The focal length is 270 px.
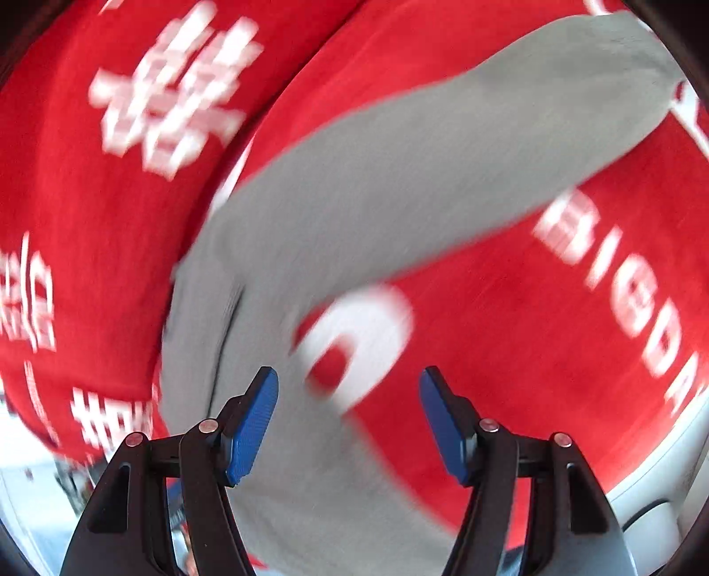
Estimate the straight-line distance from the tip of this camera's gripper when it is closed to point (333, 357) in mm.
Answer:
35

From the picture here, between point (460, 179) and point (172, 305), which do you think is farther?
point (172, 305)

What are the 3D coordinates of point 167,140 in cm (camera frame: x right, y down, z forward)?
(-18.7, -16.6, 20.3)

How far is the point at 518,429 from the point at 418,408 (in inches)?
2.13

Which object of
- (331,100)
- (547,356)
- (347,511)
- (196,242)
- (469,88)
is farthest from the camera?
(196,242)

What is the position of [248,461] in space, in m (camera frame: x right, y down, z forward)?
(-0.033, 0.052, 0.075)

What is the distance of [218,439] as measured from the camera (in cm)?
7.1

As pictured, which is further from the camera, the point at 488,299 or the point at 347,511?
the point at 347,511

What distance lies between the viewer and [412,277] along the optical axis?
5.34 inches

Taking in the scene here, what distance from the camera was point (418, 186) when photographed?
13.8 cm

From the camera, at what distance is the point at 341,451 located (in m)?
0.16

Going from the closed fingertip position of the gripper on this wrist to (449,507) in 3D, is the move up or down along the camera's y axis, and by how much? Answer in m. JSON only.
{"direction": "down", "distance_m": 0.079}

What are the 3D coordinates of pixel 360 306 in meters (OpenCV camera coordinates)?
(0.007, 0.003, 0.153)

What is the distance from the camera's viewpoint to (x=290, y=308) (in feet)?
0.59

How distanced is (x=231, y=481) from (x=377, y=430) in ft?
0.33

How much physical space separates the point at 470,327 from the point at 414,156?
100mm

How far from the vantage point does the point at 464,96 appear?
0.410 ft

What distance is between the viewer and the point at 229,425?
0.251ft

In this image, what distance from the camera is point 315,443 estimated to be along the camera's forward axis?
6.61 inches

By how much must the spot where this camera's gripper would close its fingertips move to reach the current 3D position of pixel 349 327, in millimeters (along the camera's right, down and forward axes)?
(-1, -22, 27)

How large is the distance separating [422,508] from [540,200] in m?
0.18

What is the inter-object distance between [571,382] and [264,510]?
289mm

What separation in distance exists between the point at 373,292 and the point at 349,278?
0.055ft

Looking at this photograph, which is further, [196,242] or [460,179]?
[196,242]

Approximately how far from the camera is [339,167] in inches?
6.70

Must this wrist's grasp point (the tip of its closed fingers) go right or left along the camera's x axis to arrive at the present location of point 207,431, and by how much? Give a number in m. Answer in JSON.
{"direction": "left", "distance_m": 0.045}

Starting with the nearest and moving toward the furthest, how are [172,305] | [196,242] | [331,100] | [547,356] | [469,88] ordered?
[547,356] < [469,88] < [331,100] < [196,242] < [172,305]
